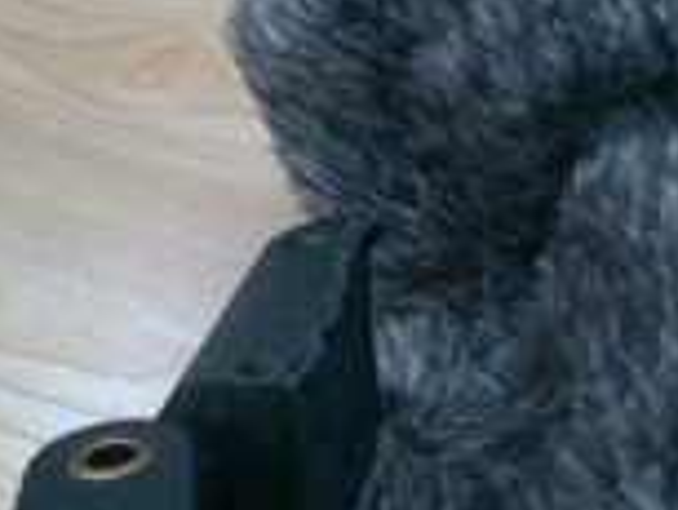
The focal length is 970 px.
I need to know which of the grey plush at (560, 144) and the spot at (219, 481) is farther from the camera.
The grey plush at (560, 144)

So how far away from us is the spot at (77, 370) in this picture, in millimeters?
178mm

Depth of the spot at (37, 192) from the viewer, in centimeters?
20.4cm

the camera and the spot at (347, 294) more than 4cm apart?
Yes

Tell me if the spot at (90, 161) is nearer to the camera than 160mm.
No

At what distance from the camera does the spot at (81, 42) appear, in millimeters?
228mm

